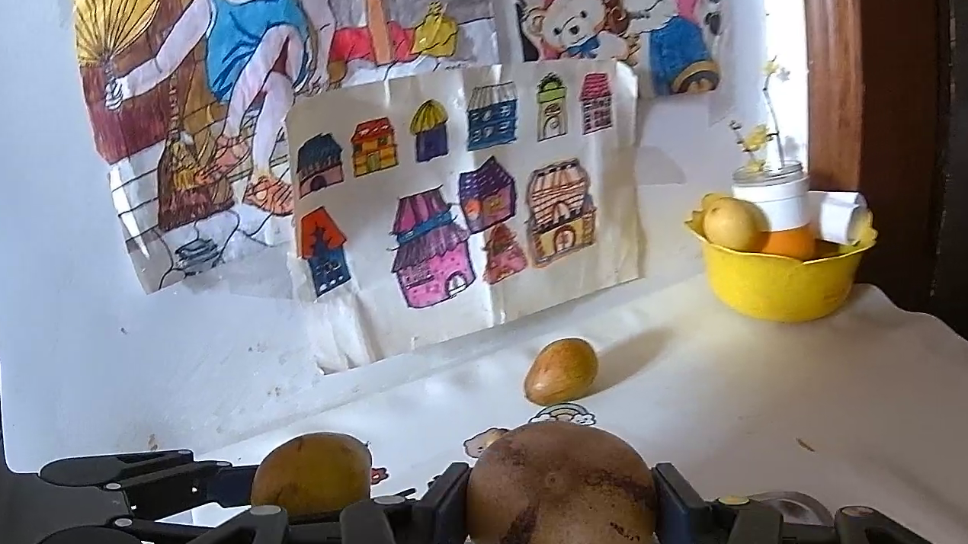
between the small brown fruit seen at (562, 373) and the round brown mottled fruit seen at (562, 504), the smaller one irl is the round brown mottled fruit.
the small brown fruit seen at (562, 373) is the destination; in depth from the camera, the round brown mottled fruit seen at (562, 504) goes farther
The depth of the yellow bowl seen at (769, 287) relative to the round brown mottled fruit seen at (562, 504), from the camera's perspective: farther.
Horizontal move in the image needed to bring the small brown fruit seen at (562, 373) to the yellow bowl seen at (769, 287): right.
